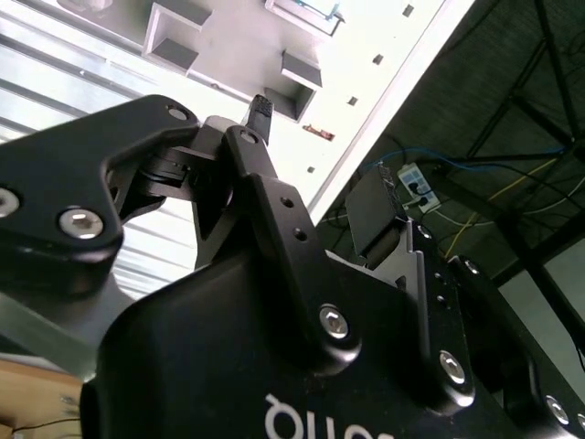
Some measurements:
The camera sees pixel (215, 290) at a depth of 2.8 in.
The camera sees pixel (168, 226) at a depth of 16.5 in.
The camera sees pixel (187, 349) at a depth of 2.3 in.
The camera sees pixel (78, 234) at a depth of 2.4 in.
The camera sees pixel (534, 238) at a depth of 60.3 in.
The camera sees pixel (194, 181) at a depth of 4.3 in.
